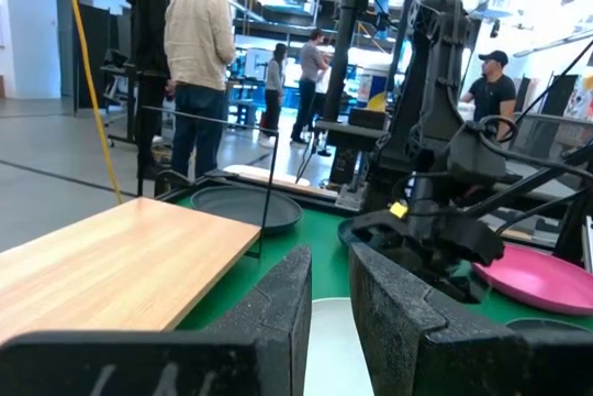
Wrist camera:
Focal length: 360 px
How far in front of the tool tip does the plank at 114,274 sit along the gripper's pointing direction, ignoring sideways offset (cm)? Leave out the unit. 21.8
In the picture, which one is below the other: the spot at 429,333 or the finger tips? the spot at 429,333
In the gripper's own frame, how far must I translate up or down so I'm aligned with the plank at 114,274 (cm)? down 13.8
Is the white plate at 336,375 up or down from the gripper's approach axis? down
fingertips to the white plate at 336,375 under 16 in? yes
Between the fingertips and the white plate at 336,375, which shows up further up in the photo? the fingertips
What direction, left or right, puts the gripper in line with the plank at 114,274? left
